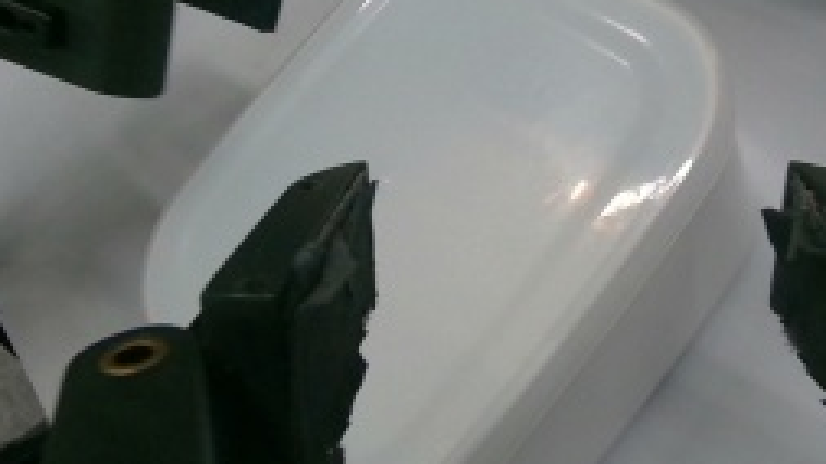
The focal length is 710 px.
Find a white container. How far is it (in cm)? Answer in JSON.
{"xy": [517, 86], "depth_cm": 14.9}
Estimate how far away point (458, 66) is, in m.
0.16
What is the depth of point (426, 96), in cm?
15.9
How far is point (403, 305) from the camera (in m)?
0.14
